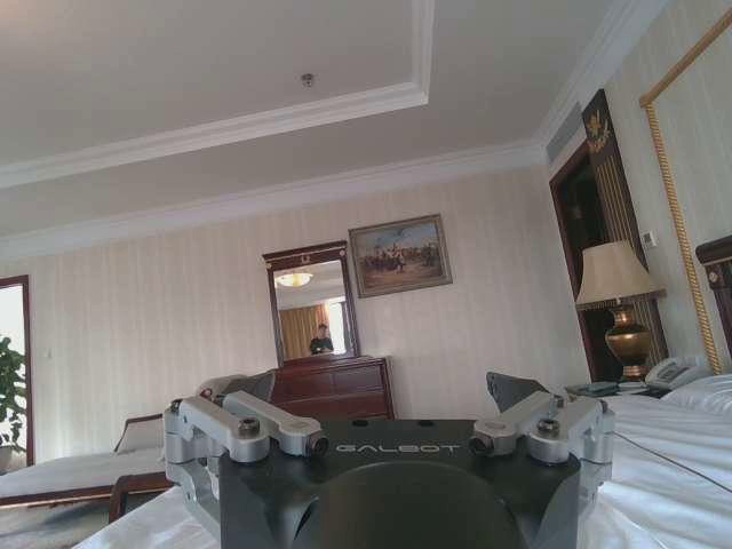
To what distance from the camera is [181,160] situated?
3.176 metres

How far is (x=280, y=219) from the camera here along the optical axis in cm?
390.9

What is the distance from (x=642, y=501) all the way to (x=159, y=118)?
3051mm

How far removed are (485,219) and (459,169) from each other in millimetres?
477

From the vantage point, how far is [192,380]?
12.399 feet

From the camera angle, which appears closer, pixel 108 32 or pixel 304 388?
pixel 108 32

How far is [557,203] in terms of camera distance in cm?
351.3

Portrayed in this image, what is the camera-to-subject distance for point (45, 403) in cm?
388.7

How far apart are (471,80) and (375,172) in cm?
127.2

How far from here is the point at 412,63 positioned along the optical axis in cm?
266.4

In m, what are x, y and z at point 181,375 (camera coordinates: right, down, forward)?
(-1.532, 0.833, 3.808)

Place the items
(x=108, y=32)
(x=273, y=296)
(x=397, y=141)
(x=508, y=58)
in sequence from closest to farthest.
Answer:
1. (x=108, y=32)
2. (x=508, y=58)
3. (x=397, y=141)
4. (x=273, y=296)

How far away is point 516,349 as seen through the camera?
353.0 centimetres

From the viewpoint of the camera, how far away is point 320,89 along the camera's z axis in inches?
109.74

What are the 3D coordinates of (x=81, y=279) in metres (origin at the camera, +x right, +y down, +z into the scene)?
(-2.525, 0.013, 4.023)

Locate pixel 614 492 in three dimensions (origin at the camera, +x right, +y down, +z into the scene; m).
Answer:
(0.472, 0.399, 0.826)

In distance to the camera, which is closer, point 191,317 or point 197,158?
point 197,158

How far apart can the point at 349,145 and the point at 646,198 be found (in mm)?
1977

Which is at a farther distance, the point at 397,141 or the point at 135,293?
the point at 135,293

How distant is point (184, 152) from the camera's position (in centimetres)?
305.9

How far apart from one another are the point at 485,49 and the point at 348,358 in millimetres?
2372

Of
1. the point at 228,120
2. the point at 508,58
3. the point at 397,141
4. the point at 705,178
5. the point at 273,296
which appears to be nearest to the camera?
the point at 705,178

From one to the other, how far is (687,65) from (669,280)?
3.225 feet
